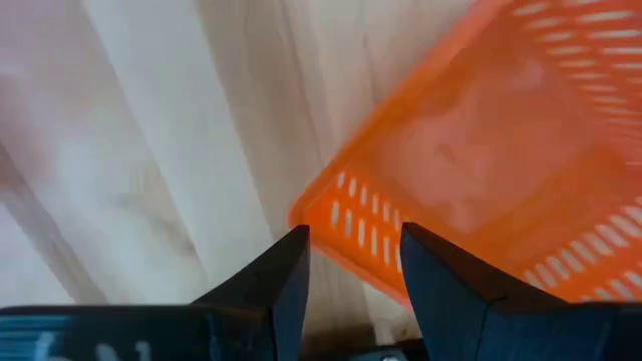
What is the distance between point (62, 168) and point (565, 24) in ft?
0.764

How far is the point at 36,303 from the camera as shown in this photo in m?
0.201

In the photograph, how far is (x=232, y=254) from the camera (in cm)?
18.3

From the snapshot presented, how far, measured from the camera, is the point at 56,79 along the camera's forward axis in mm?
139

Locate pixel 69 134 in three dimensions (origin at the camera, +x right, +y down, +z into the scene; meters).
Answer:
(-0.121, -0.022, 0.150)

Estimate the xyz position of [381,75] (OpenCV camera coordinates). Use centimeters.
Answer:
(2.3, -4.5, 13.8)

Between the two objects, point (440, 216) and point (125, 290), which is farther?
point (125, 290)

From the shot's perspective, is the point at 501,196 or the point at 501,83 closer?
the point at 501,83

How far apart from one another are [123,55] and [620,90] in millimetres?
209

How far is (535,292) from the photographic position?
0.210 feet

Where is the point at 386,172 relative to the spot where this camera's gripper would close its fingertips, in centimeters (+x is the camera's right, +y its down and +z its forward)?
(1.9, -2.3, 5.0)

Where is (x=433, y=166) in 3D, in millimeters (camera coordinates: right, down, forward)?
(52, -7, 159)

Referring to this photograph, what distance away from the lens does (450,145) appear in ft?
0.505

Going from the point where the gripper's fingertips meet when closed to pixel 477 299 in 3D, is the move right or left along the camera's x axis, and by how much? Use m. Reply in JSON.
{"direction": "right", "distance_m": 0.019}

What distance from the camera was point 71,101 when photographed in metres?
0.143

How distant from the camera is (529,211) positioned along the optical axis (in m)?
0.168

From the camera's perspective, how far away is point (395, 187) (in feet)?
0.534

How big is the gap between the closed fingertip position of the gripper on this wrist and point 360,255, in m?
0.020

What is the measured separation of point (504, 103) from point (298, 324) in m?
0.129

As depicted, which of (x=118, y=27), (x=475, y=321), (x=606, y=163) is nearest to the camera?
(x=475, y=321)

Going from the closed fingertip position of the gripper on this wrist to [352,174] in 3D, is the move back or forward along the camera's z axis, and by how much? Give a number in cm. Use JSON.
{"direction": "forward", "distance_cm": 4.5}

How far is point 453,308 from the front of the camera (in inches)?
2.81

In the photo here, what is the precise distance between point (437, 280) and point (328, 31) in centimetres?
10.2

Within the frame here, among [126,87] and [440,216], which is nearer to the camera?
[126,87]

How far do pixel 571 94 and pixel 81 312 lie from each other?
0.180m

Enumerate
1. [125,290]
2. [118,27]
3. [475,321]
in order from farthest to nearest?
[125,290]
[118,27]
[475,321]

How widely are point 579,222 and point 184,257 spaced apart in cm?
21.5
